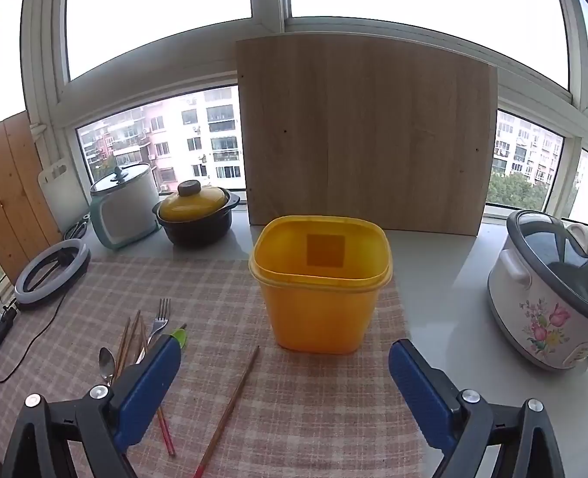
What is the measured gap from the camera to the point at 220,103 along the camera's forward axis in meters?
0.587

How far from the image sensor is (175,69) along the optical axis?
47.1 cm

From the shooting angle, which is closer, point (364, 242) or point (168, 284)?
point (364, 242)

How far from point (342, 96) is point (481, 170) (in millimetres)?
346

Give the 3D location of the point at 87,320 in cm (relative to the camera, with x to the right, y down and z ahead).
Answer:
(-37.6, 14.1, 36.1)

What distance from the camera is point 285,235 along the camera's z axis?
338 millimetres

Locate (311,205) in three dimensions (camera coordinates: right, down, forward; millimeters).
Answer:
(39, -71, 570)

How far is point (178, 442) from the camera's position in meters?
0.217

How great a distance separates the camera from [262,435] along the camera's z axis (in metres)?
0.233

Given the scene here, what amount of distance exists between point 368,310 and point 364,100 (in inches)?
15.61

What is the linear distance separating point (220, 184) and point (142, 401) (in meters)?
0.697

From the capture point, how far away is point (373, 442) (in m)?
0.218

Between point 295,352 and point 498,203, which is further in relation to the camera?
point 498,203

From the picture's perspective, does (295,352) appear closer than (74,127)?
Yes

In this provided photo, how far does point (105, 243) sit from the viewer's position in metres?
0.506

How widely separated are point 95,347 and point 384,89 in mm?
693

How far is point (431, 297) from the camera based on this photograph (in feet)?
1.309

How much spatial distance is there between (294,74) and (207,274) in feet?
1.361

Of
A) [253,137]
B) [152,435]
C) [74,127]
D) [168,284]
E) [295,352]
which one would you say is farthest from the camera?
[74,127]

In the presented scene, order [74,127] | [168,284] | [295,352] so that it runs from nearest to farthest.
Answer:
[295,352], [168,284], [74,127]

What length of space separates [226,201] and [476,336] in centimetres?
53.3

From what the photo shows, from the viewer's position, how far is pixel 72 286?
0.435 meters

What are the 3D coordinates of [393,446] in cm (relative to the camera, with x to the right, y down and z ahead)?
(11.4, 22.3, 21.0)
